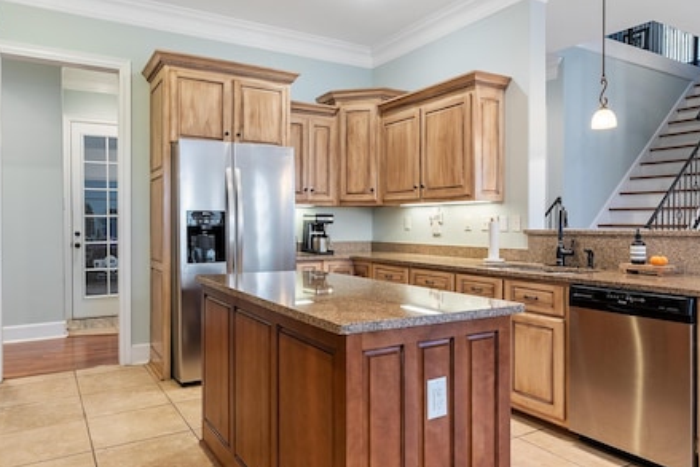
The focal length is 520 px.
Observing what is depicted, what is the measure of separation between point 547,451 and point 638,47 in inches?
262

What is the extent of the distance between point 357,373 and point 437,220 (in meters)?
3.37

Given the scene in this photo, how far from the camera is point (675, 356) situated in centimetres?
251

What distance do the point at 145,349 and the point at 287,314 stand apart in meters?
3.22

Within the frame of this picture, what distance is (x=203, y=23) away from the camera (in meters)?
4.72

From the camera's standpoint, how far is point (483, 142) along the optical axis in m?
4.02

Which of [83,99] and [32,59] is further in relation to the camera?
[83,99]

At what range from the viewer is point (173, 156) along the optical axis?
3976 millimetres

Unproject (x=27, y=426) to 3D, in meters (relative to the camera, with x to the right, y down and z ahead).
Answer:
(-1.95, 1.16, 3.23)

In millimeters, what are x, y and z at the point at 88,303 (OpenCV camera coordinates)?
(-3115, 826, 6258)

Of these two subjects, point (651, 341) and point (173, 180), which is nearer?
point (651, 341)

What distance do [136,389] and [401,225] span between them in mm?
2839

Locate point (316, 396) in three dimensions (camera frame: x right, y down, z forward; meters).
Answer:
(-0.11, 0.54, 1.77)

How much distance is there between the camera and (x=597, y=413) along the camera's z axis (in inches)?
114

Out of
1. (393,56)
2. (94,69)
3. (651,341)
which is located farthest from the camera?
(393,56)

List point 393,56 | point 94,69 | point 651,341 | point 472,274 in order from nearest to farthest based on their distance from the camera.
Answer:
point 651,341 → point 472,274 → point 94,69 → point 393,56

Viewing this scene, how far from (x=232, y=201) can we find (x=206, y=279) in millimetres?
1487

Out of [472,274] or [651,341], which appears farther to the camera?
[472,274]

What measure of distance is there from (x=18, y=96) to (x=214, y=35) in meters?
2.28

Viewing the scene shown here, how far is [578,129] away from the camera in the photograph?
6.12m

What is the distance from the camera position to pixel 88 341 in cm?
528

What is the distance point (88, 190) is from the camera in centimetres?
619

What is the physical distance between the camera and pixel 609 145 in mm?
6643
